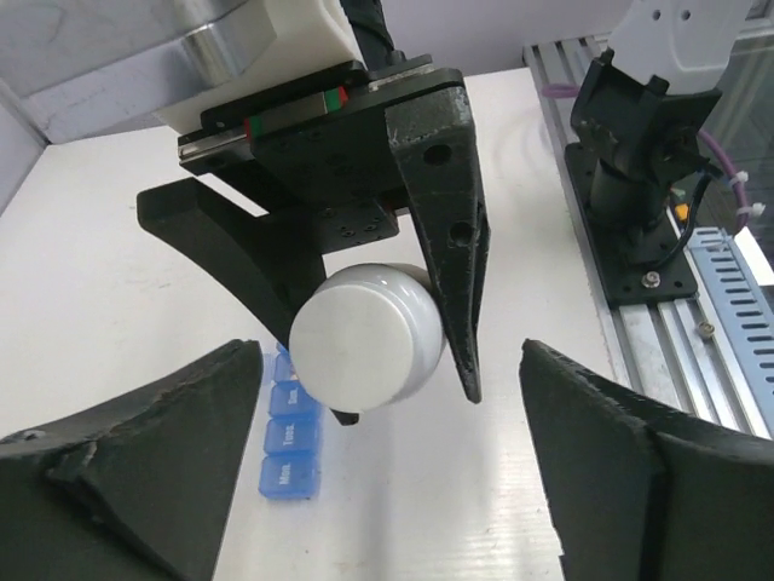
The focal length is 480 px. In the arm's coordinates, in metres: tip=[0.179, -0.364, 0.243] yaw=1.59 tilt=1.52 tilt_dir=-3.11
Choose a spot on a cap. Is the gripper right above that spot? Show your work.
Cap: pixel (363, 345)
Going straight down, the gripper lands at: (387, 352)
Error right in the picture ≈ -0.006 m
Error up in the picture ≈ -0.003 m
Picture right, in the arm's axes = (cos(yaw), sin(yaw)) = (cos(1.59), sin(1.59)) = (-0.019, 1.000)
Picture up, in the arm's axes = (-sin(yaw), cos(yaw)) = (-1.000, -0.019)
Move = error right × picture right + error up × picture up = -0.006 × (-0.019, 1.000) + (-0.003) × (-1.000, -0.019) = (0.003, -0.006) m
Goal = tip + move = (0.179, -0.364) + (0.003, -0.006) = (0.182, -0.370) m
Length of the move = √(0.003² + (-0.006)²) = 0.007 m
Lined up (within 0.02 m)? 0.007 < 0.02, so yes
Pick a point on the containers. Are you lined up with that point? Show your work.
Containers: pixel (290, 436)
Going straight down, the gripper lands at: (387, 352)
Error right in the picture ≈ -0.115 m
Error up in the picture ≈ 0.049 m, after correcting for the viewing angle (in raw pixels, the point is below the landing spot)
Picture right, in the arm's axes = (cos(yaw), sin(yaw)) = (cos(1.59), sin(1.59)) = (-0.019, 1.000)
Picture up, in the arm's axes = (-sin(yaw), cos(yaw)) = (-1.000, -0.019)
Move = error right × picture right + error up × picture up = -0.115 × (-0.019, 1.000) + 0.049 × (-1.000, -0.019) = (-0.047, -0.116) m
Goal = tip + move = (0.179, -0.364) + (-0.047, -0.116) = (0.132, -0.480) m
Length of the move = √((-0.047)² + (-0.116)²) = 0.125 m
Lined up (within 0.02 m)? 0.125 ≥ 0.02, so no
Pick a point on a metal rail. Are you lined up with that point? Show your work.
Metal rail: pixel (677, 303)
Going straight down, the gripper lands at: (387, 352)
Error right in the picture ≈ 0.191 m
Error up in the picture ≈ 0.149 m
Picture right, in the arm's axes = (cos(yaw), sin(yaw)) = (cos(1.59), sin(1.59)) = (-0.019, 1.000)
Picture up, in the arm's axes = (-sin(yaw), cos(yaw)) = (-1.000, -0.019)
Move = error right × picture right + error up × picture up = 0.191 × (-0.019, 1.000) + 0.149 × (-1.000, -0.019) = (-0.153, 0.188) m
Goal = tip + move = (0.179, -0.364) + (-0.153, 0.188) = (0.026, -0.176) m
Length of the move = √((-0.153)² + 0.188²) = 0.242 m
Lined up (within 0.02 m)? 0.242 ≥ 0.02, so no
